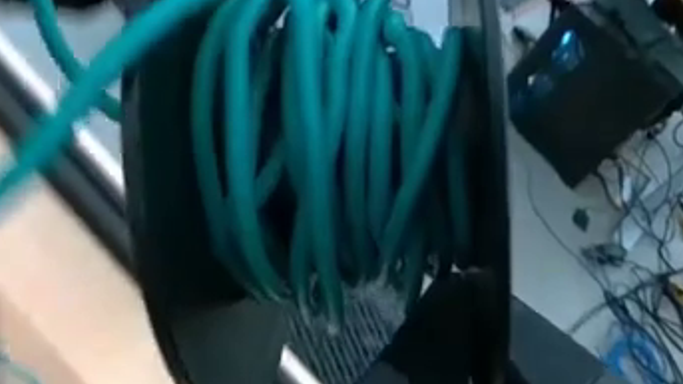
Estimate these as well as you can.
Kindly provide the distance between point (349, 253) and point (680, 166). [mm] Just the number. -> 2601
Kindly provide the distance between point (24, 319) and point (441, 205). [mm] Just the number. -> 273
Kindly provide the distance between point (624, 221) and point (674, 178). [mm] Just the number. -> 266
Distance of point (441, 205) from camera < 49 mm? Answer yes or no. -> No.
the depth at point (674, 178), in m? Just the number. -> 2.312
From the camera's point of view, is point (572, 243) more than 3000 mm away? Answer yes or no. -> No.
